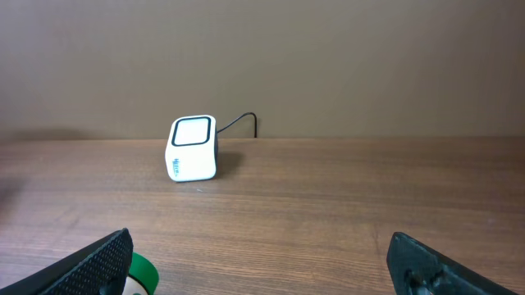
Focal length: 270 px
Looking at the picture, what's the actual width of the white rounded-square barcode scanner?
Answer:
In reality, the white rounded-square barcode scanner is 9.3 cm wide.
